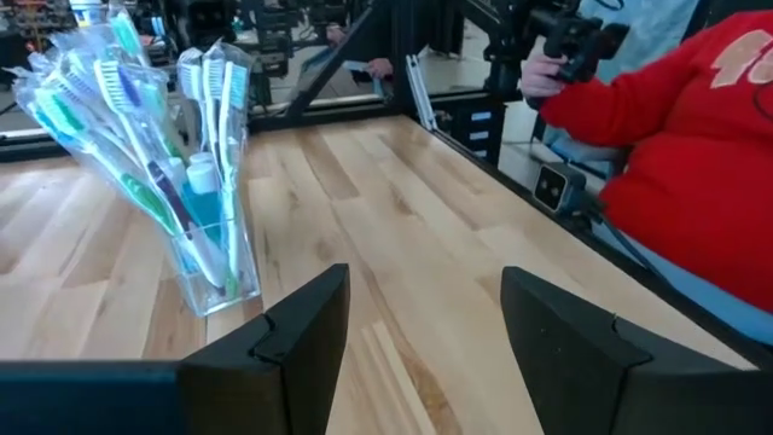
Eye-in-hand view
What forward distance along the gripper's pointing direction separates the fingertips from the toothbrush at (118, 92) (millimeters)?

Approximately 151mm

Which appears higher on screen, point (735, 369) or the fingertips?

The fingertips

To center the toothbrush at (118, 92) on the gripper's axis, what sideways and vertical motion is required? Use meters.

0.175m to the left, 0.048m up

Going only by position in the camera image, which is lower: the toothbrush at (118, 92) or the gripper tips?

The gripper tips

